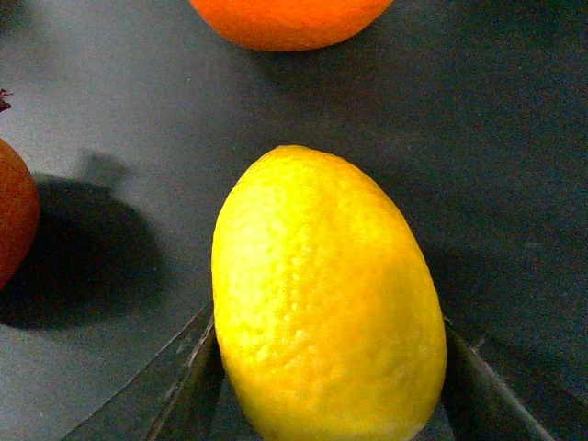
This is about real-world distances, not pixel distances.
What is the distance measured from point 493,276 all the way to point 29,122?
0.652ft

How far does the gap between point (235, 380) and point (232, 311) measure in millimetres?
14

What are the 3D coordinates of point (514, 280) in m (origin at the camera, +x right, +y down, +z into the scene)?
(0.074, 0.019, 0.121)

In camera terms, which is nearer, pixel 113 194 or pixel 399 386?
pixel 399 386

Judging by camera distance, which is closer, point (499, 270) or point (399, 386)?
point (399, 386)

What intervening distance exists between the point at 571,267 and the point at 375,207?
0.089 m

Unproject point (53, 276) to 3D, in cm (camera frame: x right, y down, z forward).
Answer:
(-9.0, 1.9, 13.6)

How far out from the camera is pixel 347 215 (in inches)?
2.86

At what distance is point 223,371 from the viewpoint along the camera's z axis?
0.086 meters

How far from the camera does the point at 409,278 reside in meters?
0.071

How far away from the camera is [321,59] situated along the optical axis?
0.155 metres

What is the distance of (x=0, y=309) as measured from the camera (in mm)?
134

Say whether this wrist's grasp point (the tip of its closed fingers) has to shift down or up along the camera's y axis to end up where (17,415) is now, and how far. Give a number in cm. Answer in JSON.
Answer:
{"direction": "down", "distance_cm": 4.2}

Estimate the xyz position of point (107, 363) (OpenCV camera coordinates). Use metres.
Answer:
(-0.064, 0.048, 0.125)

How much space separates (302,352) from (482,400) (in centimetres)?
3.8

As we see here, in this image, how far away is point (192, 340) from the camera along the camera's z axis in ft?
0.244

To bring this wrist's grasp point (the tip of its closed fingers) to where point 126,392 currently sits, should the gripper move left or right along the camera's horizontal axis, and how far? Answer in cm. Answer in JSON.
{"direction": "left", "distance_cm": 3.8}

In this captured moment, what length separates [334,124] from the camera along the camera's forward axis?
14.6cm

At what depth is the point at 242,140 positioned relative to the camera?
14.9 centimetres

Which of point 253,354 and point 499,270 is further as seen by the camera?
point 499,270

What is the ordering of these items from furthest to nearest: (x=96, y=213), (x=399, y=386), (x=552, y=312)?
(x=96, y=213), (x=552, y=312), (x=399, y=386)

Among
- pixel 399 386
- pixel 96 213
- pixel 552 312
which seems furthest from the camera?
pixel 96 213

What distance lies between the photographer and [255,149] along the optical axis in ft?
0.481

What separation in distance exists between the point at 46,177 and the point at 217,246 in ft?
0.375

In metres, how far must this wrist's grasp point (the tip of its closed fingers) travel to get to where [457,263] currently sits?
0.054

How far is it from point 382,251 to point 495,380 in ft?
0.104

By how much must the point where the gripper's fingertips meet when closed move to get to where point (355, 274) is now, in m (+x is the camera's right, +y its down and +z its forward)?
(0.003, -0.013, -0.033)
